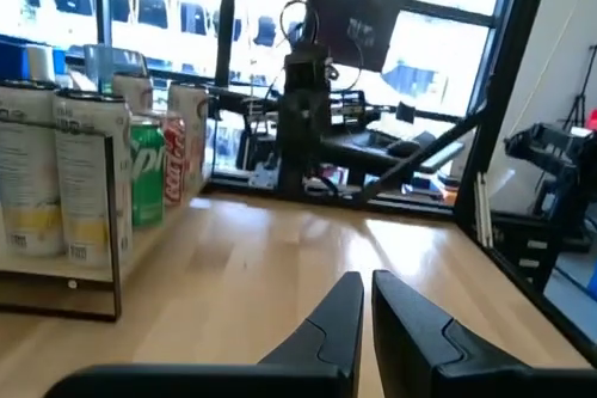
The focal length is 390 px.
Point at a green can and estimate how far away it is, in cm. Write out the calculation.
Location: (147, 139)
Edge pixels: (147, 117), (149, 224)
Size in pixels = √((149 − 147)² + (224 − 117)²) = 107 px
Physical size ≈ 12.2 cm
Depth = focal length × physical size / size in pixels = 390 × 12.2 / 107 = 44.5 cm
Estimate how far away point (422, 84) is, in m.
3.386
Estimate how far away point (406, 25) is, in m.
3.207
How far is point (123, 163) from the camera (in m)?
0.344
